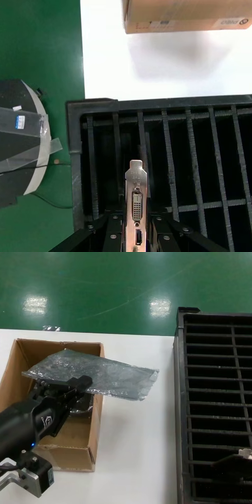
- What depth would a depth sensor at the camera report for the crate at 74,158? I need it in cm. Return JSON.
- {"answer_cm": 28.1}
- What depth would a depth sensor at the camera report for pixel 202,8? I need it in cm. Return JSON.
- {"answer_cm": 41.6}
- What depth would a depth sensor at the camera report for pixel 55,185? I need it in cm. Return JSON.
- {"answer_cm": 108.5}
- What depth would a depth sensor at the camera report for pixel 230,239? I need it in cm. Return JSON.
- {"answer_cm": 30.4}
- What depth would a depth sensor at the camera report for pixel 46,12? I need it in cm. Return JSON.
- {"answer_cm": 131.1}
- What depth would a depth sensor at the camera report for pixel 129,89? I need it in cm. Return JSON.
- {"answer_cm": 46.0}
